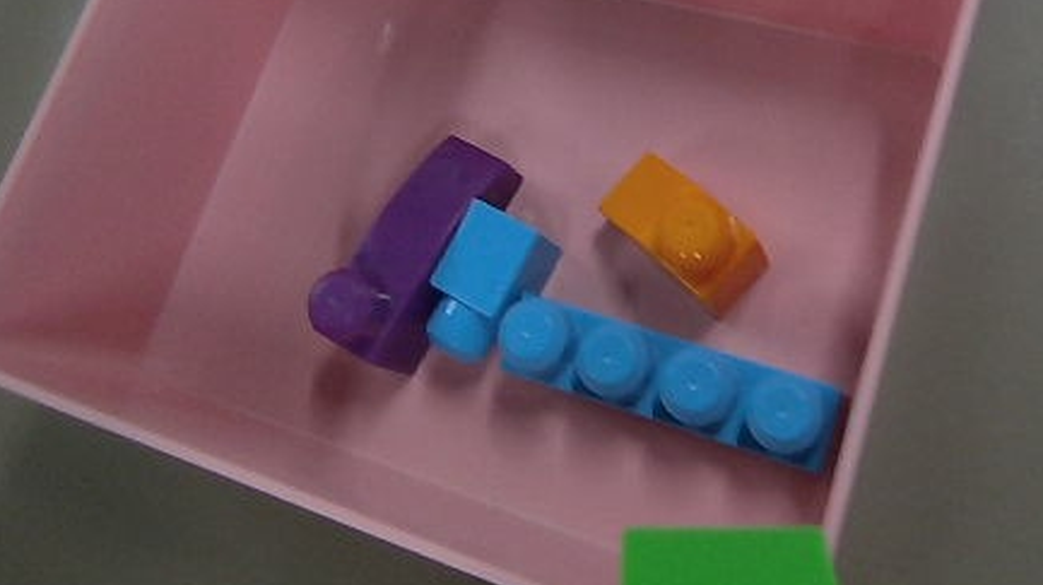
Sorting the image centre and the orange block at column 702, row 244 by x ascending, which comes first, the centre or the object?
(1) the object
(2) the centre
(2)
For a grab at the centre of this view, which way would the grab be too far relative to the orange block at column 702, row 244, left or right?
(1) left
(2) right
(1)
